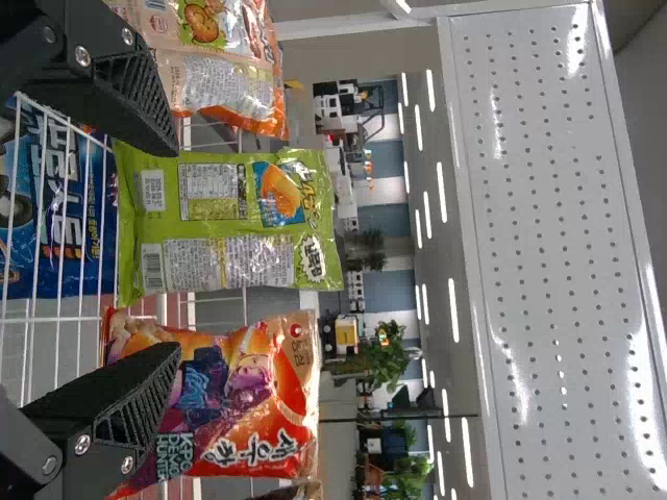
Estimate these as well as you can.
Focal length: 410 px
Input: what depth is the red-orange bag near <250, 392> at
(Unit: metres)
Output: Roughly 0.367 m from the viewpoint.
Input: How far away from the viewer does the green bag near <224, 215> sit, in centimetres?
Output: I'd say 40.5 cm.
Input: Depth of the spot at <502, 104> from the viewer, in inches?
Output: Roughly 18.0 in.
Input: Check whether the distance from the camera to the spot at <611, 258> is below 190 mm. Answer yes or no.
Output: No.
